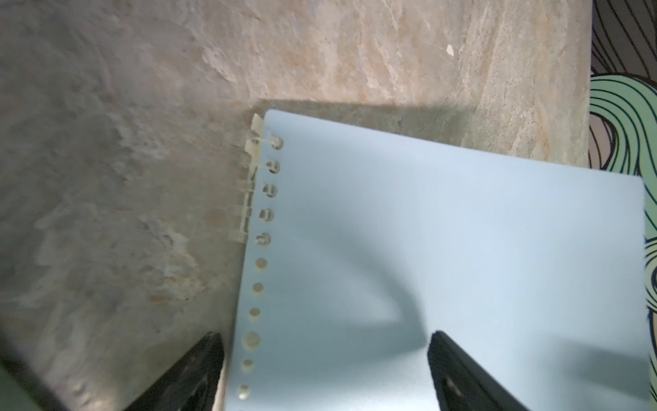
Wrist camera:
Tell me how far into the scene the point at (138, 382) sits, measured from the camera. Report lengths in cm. 8.2 cm, roughly.
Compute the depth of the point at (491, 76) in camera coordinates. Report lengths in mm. The camera is 189 mm from the point at (491, 76).
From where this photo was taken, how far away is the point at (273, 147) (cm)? I'd estimate 10.1 cm.
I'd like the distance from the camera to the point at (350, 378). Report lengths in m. Approximately 0.093 m.
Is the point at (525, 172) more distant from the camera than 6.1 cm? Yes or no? yes
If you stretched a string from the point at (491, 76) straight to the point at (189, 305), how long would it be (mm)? Straight line: 254 mm.
